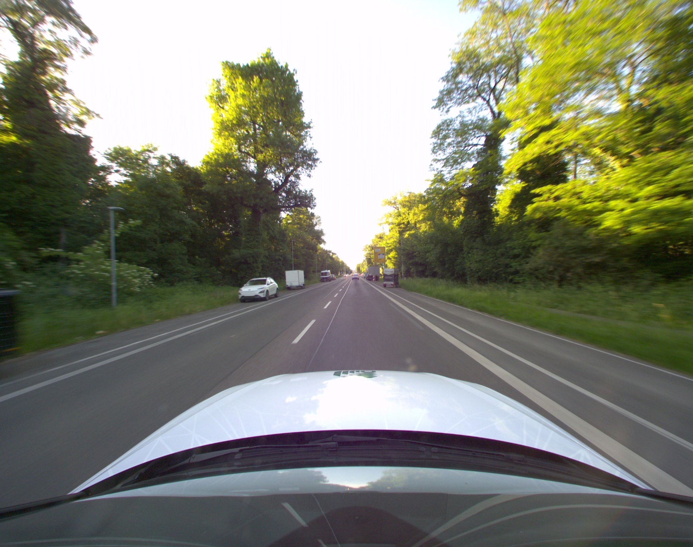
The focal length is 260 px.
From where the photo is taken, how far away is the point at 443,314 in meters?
9.79

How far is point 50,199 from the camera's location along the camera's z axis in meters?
17.7

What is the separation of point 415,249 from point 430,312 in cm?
3126

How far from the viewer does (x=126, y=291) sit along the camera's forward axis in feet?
47.6

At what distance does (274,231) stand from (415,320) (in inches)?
1644

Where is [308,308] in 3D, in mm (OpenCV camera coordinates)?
(-2021, 1685, 12122)

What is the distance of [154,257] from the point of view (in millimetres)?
20050

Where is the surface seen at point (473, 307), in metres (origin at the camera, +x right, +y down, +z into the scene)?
(5.30, 1.51, 11.27)

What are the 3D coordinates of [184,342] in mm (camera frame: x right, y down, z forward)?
(-4202, 1750, 6532)

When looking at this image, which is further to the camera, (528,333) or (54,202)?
(54,202)

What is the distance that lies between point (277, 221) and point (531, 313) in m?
42.5

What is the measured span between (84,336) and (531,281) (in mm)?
20801

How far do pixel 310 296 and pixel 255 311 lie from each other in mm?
7021

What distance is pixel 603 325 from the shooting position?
6.60 metres

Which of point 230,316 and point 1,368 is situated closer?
point 1,368

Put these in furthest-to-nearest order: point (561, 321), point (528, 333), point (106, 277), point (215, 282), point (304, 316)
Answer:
1. point (215, 282)
2. point (106, 277)
3. point (304, 316)
4. point (561, 321)
5. point (528, 333)

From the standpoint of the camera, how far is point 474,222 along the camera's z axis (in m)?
21.3

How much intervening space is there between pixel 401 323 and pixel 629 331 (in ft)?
16.4

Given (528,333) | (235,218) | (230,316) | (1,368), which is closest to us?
(1,368)

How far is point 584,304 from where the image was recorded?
10.2 m

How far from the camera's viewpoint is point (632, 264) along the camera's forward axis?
42.0 ft

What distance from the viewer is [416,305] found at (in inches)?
489

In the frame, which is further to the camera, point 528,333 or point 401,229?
point 401,229
